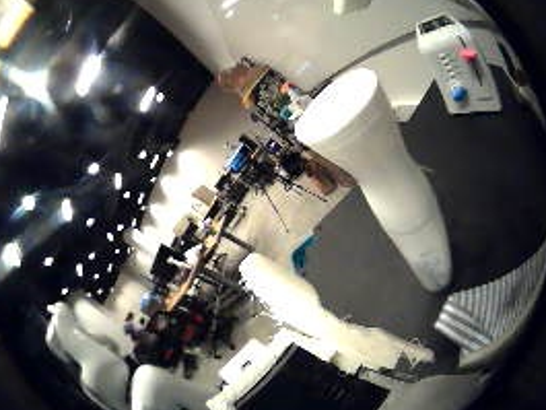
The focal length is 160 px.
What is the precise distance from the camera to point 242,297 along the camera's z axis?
2050 mm

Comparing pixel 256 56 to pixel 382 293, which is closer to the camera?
pixel 382 293

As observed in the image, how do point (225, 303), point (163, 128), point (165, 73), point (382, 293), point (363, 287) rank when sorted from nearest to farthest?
point (382, 293), point (363, 287), point (225, 303), point (165, 73), point (163, 128)

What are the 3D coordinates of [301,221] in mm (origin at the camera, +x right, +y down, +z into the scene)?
(368, 212, 1977)

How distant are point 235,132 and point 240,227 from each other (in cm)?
380.0

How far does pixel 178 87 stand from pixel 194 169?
3.29m

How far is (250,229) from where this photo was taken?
3392 millimetres

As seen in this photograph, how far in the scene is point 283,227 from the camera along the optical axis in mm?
2277

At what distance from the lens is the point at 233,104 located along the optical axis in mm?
5320

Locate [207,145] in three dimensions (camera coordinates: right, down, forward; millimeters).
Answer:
(-2666, -2413, 5770)

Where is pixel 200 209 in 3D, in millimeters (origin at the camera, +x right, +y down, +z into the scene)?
(-3157, 197, 6478)

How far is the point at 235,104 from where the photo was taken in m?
5.32

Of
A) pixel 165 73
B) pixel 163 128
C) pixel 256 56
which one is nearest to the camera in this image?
pixel 256 56

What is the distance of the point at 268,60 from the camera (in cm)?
132.1

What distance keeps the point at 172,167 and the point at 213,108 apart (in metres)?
3.09

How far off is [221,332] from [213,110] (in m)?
6.86

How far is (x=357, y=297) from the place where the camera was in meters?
0.23

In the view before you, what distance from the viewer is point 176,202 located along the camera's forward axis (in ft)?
20.71

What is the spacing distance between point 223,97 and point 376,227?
6.88m

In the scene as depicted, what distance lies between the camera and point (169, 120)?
4.50 metres

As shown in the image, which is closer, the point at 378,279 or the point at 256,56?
the point at 378,279

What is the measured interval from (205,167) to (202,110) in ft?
7.90

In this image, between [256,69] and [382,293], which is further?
[256,69]
